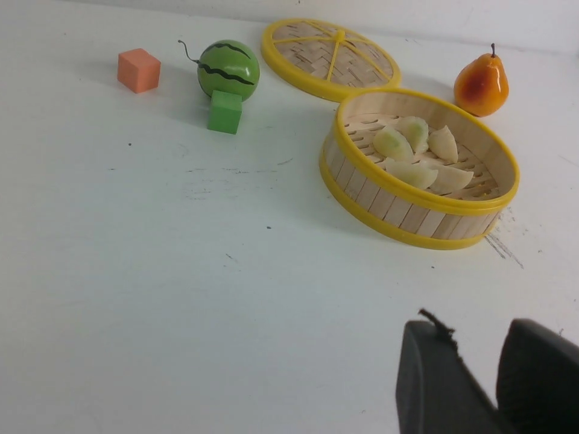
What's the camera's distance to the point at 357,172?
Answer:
582 millimeters
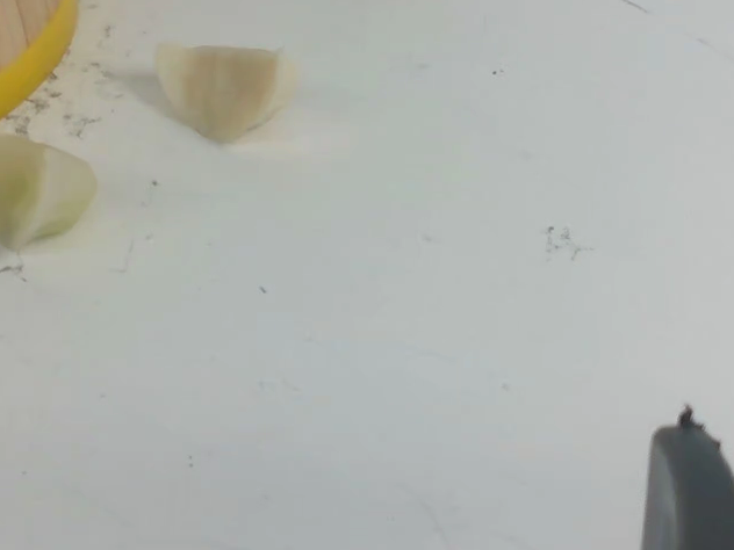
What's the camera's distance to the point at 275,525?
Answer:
249 millimeters
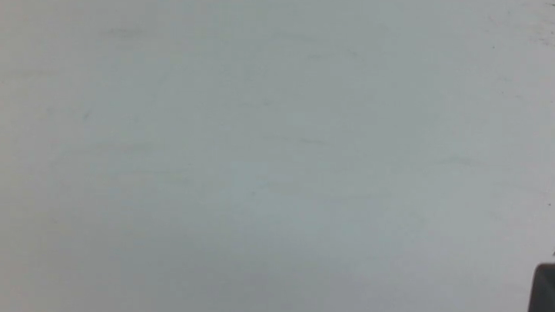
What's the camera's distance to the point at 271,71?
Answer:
325 millimeters
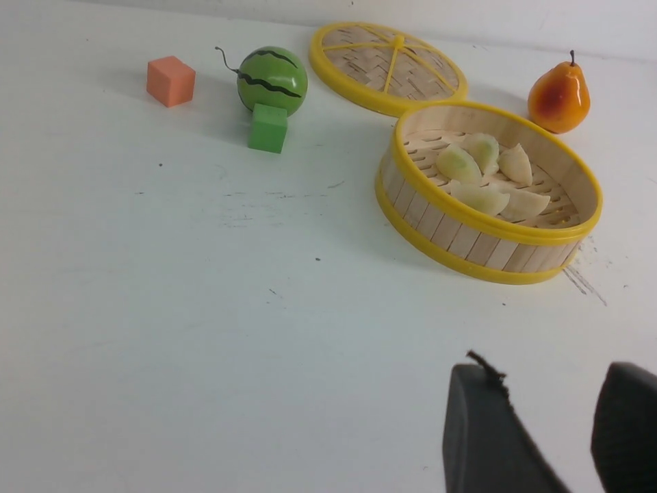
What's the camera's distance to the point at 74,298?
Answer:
453 millimeters
